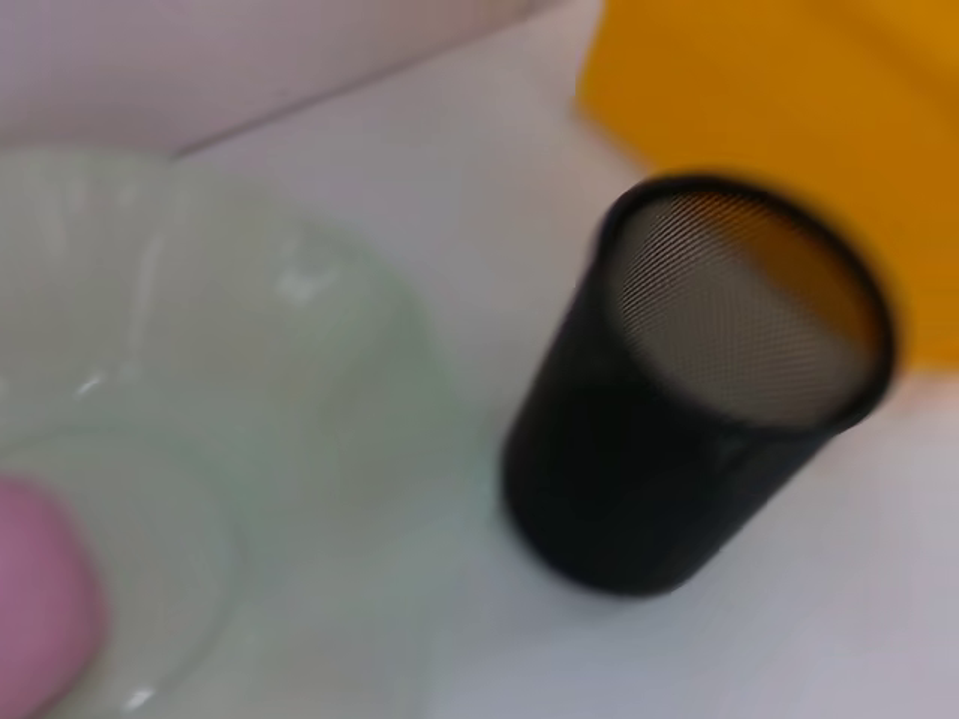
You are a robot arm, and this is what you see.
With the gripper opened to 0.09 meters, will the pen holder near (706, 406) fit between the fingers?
Yes.
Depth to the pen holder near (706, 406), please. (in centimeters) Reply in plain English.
In camera coordinates, the pen holder near (706, 406) has a depth of 21.0 centimeters.
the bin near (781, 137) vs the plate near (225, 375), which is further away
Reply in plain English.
Out of the bin near (781, 137) and the plate near (225, 375), the one further from the camera is the bin.
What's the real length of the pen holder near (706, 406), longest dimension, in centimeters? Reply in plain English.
Tip to tip, the pen holder near (706, 406) measures about 12.9 centimeters.
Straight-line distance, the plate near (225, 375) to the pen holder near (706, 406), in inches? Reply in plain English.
A straight line from the plate near (225, 375) to the pen holder near (706, 406) would be 6.4 inches long.
